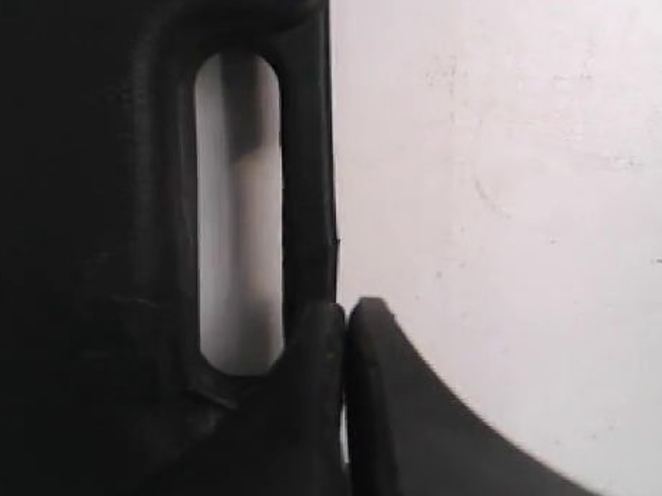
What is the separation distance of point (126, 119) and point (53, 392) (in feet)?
0.21

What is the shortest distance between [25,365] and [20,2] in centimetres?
8.1

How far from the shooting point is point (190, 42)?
16.1 centimetres

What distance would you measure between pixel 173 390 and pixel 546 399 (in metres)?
0.13

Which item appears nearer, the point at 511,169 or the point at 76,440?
the point at 76,440

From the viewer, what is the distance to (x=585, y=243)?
0.746 feet

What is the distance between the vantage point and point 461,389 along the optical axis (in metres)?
0.23

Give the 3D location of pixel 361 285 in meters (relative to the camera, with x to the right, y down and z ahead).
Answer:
(0.010, 0.012, 0.224)

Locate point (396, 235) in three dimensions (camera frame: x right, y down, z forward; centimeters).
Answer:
(2.1, -0.4, 22.2)

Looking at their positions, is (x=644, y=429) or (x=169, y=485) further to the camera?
(x=644, y=429)

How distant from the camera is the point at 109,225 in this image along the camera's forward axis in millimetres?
160

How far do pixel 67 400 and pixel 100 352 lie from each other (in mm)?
13

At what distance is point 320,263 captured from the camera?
18.2 centimetres

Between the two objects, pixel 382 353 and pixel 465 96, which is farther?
pixel 465 96

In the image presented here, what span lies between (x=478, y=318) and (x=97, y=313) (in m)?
0.12

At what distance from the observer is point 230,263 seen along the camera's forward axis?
21.9cm

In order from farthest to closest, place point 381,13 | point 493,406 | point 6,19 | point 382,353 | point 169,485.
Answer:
1. point 493,406
2. point 381,13
3. point 6,19
4. point 382,353
5. point 169,485

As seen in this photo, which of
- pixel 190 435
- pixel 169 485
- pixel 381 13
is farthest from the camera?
pixel 381 13

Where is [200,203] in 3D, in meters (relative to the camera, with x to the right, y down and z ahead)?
(-0.040, -0.014, 0.216)

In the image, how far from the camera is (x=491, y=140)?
22.0 cm

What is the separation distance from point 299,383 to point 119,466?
0.10 metres

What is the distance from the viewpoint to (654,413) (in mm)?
237

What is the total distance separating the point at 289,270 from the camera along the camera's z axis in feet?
0.60
